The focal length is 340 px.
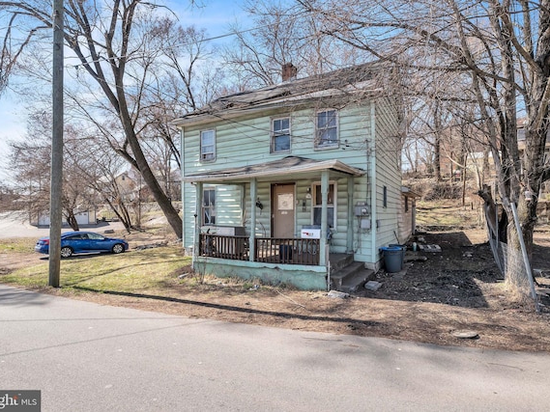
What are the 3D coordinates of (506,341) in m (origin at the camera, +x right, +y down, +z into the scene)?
(3.28, 1.91, 4.67)

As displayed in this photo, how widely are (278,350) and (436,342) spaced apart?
2.24m

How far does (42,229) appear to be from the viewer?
3584 centimetres

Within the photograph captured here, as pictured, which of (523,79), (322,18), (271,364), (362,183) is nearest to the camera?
(271,364)

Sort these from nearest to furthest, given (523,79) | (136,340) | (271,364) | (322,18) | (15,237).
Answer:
(271,364) → (136,340) → (322,18) → (523,79) → (15,237)

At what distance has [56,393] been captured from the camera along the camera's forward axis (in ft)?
10.8

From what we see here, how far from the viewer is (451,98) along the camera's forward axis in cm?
677

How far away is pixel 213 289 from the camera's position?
8.40 metres

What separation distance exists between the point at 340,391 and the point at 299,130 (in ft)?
27.8

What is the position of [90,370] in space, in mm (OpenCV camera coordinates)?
(-2078, 1853, 3844)

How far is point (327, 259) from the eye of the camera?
25.8 feet

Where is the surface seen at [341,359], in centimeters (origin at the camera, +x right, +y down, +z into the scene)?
(83, 190, 414)

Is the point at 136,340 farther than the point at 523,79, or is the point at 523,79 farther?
the point at 523,79

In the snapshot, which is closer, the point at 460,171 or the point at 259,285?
the point at 259,285

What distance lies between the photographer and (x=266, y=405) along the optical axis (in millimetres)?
3058

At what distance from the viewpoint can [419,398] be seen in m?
3.14

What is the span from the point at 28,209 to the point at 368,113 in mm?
24394

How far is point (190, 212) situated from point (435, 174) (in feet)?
80.9

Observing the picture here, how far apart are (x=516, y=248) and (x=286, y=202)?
6.36m

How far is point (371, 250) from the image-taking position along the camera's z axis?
952 cm

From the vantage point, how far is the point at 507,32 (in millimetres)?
6174

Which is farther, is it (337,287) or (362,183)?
(362,183)

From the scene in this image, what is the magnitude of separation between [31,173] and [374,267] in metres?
23.0
